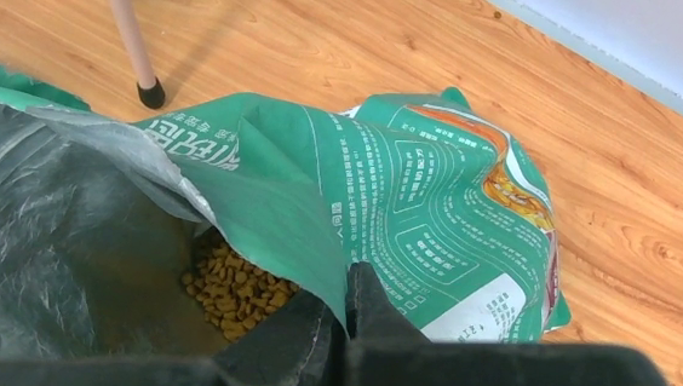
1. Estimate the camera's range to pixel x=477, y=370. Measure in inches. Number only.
1.3
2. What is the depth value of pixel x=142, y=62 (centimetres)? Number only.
40.0
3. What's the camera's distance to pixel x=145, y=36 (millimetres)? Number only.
460
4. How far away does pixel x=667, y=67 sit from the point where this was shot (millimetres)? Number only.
532
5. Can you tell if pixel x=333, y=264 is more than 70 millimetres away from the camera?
Yep
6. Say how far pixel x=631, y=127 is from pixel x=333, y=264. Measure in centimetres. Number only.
50.7
